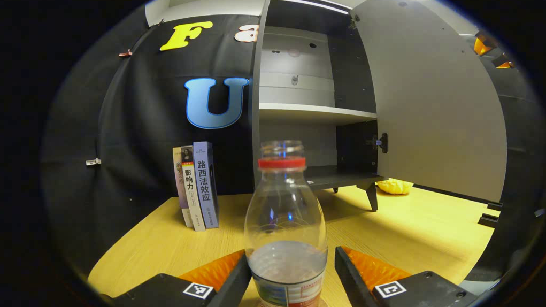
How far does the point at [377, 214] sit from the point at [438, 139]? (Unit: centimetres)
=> approximately 32.0 centimetres
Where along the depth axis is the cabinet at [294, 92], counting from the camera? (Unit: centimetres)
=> approximately 64.3 centimetres
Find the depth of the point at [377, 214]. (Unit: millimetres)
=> approximately 423 millimetres
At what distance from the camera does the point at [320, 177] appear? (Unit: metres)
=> approximately 0.458 metres
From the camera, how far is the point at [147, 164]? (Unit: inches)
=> approximately 26.6 inches
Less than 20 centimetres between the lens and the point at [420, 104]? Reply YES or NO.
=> NO
